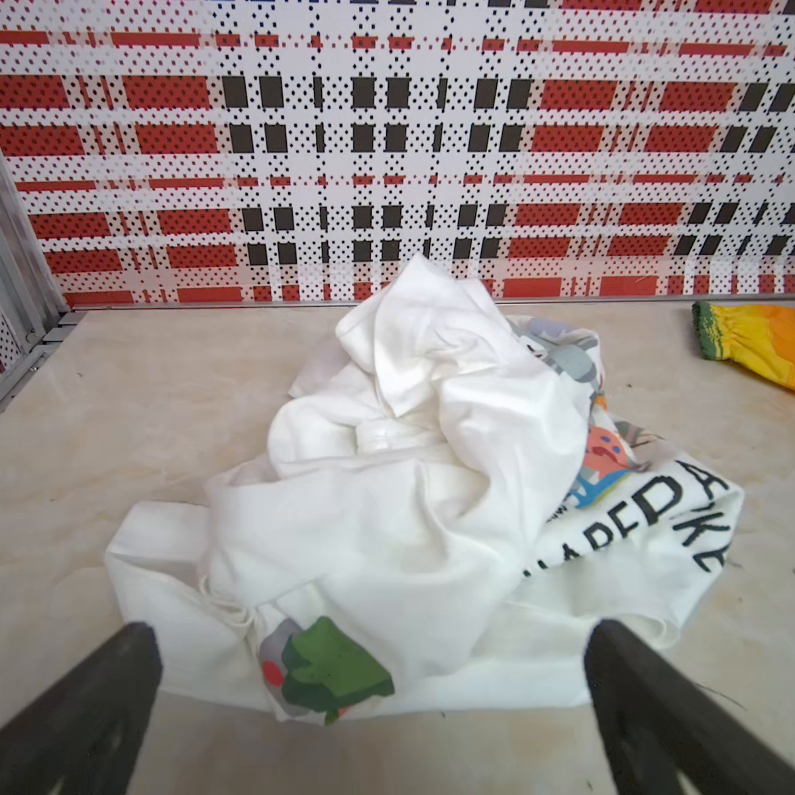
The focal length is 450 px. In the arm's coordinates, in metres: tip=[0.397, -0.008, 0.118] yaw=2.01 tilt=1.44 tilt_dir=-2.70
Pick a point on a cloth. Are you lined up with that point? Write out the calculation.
Cloth: pixel (413, 482)
Going straight down, the gripper lands: below the picture
Gap right in the picture ≈ 0.018 m
Gap up in the picture ≈ 0.073 m
Picture right, in the arm's axes = (cos(yaw), sin(yaw)) = (cos(2.01), sin(2.01)) = (-0.425, 0.905)
Picture up, in the arm's axes = (-sin(yaw), cos(yaw)) = (-0.905, -0.425)
Move = gap right × picture right + gap up × picture up = 0.018 × (-0.425, 0.905) + 0.073 × (-0.905, -0.425) = (-0.074, -0.015) m
Goal = tip + move = (0.397, -0.008) + (-0.074, -0.015) = (0.323, -0.023) m
Length of the move = √((-0.074)² + (-0.015)²) = 0.076 m
Lined up (within 0.02 m)? 0.076 ≥ 0.02, so no
